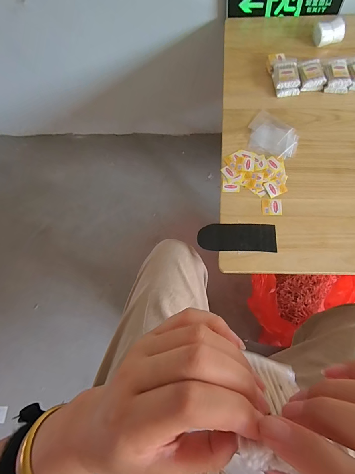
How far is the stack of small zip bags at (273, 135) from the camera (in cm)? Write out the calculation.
Edges: (249, 124), (295, 152)
Real span ≈ 13.3 cm
Apparent span = √((295 - 249)² + (152 - 124)²) = 54 px
Focal length ≈ 270 px
Depth = focal length × real span / apparent span = 270 × 13.3 / 54 = 66.5 cm
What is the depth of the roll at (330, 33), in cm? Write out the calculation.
Edges: (312, 32), (345, 32)
Real span ≈ 8.9 cm
Apparent span = 345 - 312 = 33 px
Depth = focal length × real span / apparent span = 270 × 8.9 / 33 = 72.8 cm
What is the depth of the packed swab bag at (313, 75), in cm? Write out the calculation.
Edges: (312, 59), (312, 91)
Real span ≈ 8.3 cm
Apparent span = 91 - 59 = 32 px
Depth = focal length × real span / apparent span = 270 × 8.3 / 32 = 70.0 cm
